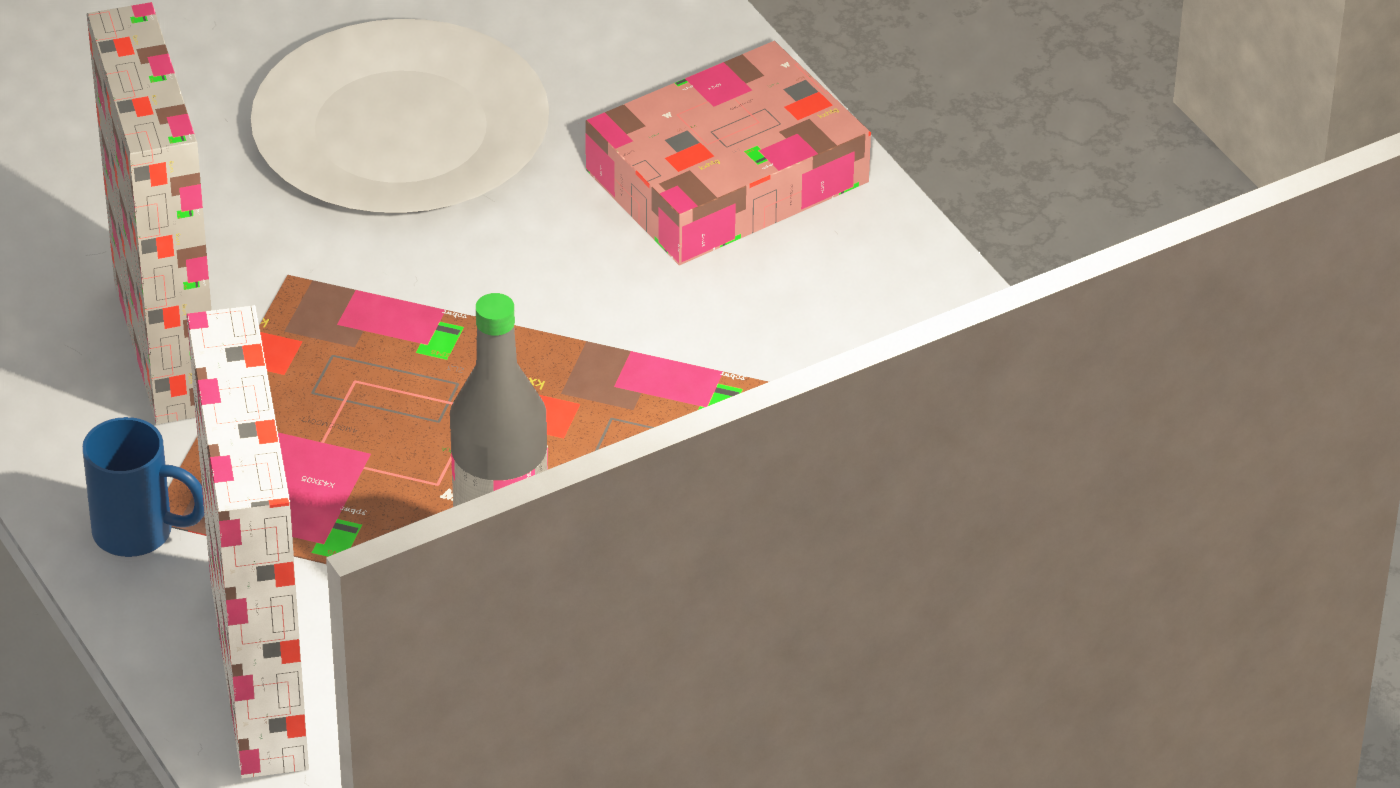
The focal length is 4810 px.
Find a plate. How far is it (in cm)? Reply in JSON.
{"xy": [400, 115], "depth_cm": 430.6}
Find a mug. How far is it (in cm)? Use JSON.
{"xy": [132, 487], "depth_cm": 385.6}
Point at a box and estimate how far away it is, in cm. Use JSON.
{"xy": [150, 200], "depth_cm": 385.1}
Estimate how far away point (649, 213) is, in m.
4.18
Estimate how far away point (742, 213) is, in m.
4.18
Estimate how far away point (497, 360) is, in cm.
370.5
